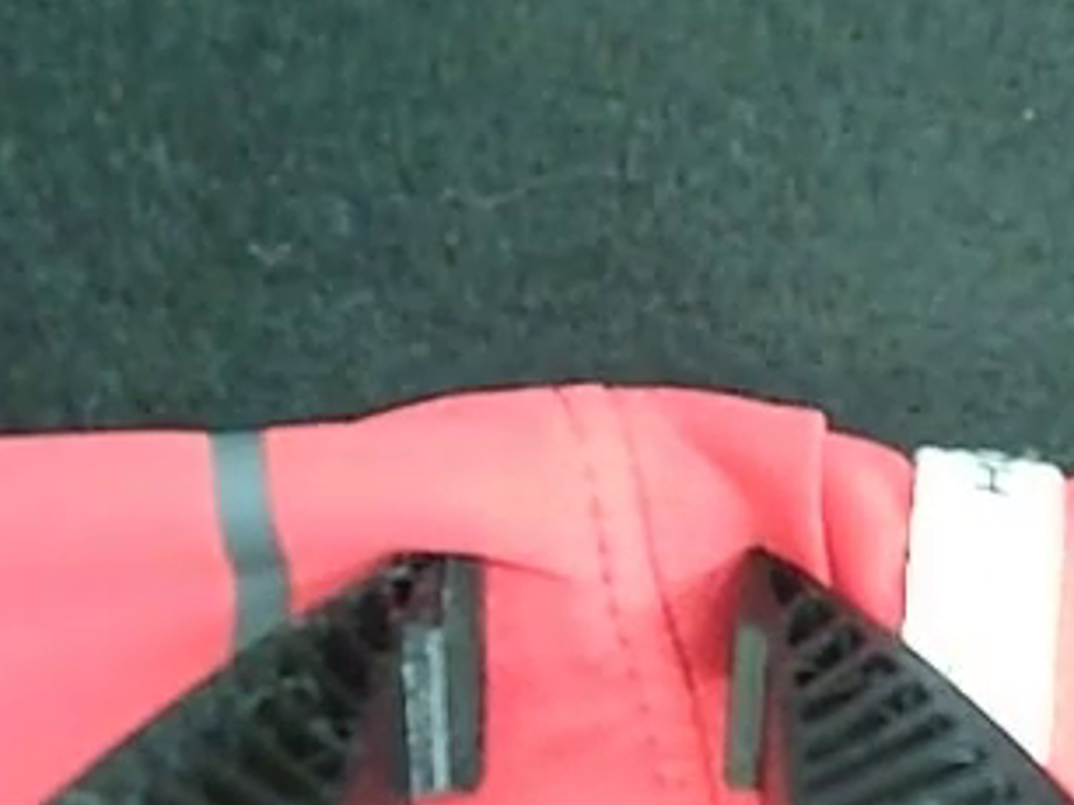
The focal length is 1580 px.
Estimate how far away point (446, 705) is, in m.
0.117
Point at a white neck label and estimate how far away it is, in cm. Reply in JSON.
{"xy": [984, 572], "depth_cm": 12.1}
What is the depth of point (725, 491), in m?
0.123
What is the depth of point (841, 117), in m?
0.127
